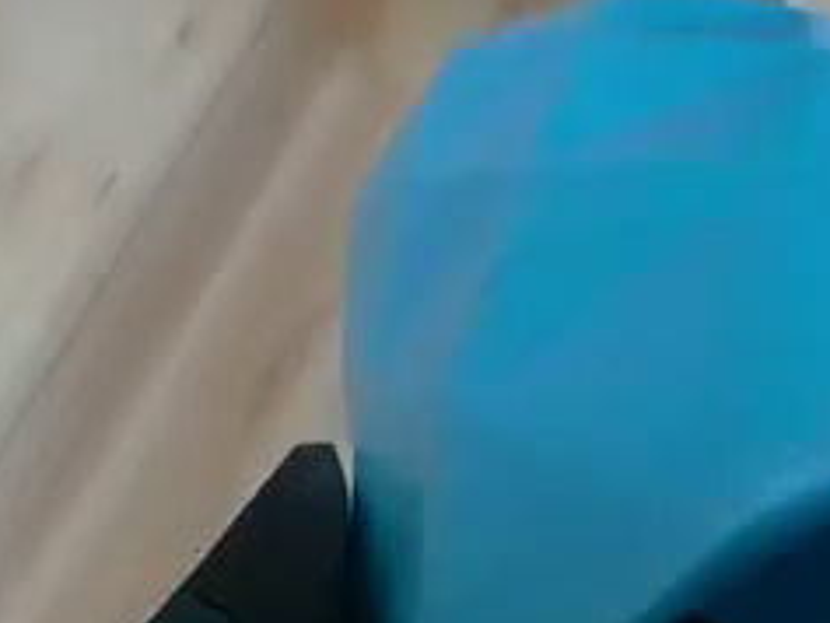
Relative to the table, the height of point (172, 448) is 0.0 cm.
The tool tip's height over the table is 26.1 cm.
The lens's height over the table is 36.3 cm.
